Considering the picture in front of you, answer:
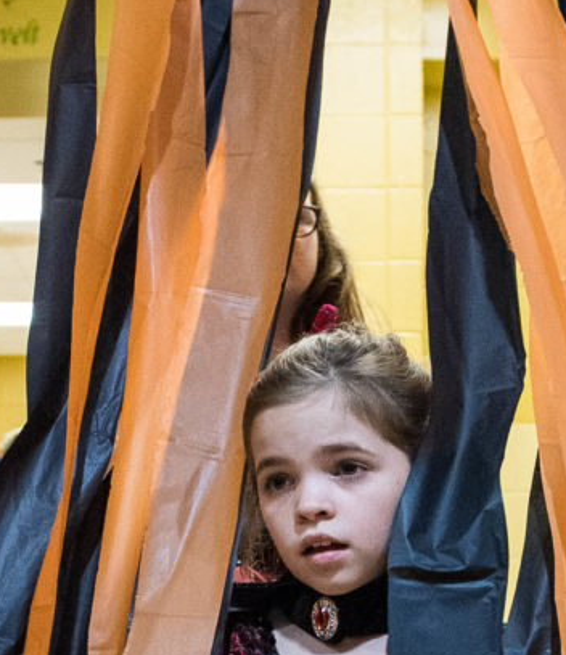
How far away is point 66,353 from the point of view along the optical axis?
28.3 inches

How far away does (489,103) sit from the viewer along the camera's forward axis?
672 mm

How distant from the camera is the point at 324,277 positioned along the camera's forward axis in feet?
4.22

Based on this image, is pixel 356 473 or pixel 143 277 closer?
pixel 143 277

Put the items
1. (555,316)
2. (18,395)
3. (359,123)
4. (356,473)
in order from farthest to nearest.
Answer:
(18,395) → (359,123) → (356,473) → (555,316)

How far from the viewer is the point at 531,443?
2.42 meters

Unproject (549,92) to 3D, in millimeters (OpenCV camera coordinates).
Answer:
(145, -128, 659)

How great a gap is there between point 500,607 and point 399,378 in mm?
275

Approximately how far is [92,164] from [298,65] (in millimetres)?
144

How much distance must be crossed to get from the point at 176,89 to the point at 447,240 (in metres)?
0.20

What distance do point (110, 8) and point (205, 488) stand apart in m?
2.57

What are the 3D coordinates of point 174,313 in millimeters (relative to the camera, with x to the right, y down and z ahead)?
(-64, -9, 721)

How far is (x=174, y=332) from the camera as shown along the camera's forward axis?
0.72 metres

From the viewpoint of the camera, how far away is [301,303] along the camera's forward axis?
1.27 metres

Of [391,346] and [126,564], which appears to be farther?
[391,346]

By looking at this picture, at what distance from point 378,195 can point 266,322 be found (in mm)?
2164

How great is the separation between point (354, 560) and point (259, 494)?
0.10 m

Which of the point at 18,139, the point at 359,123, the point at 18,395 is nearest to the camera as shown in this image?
the point at 359,123

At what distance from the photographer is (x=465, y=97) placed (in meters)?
0.74

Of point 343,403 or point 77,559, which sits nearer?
point 77,559

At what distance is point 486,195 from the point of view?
73 cm

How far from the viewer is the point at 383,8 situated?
116 inches

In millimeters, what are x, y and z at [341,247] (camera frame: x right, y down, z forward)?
(66, -91, 1371)
